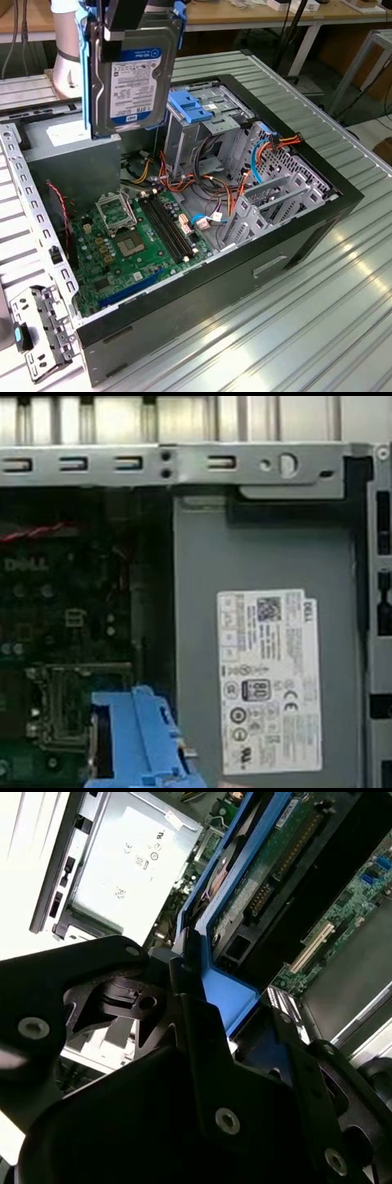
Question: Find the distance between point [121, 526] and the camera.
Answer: 44.9 centimetres.

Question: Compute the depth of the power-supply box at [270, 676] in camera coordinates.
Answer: 32.2 centimetres.

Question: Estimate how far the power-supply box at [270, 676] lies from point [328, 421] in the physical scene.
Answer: 22.9 centimetres.

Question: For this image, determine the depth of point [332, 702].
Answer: 32.6 centimetres.

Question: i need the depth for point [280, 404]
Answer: 48.4 centimetres.

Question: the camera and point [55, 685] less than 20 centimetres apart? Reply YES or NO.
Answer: NO.

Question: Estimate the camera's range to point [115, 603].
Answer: 45.0 centimetres.

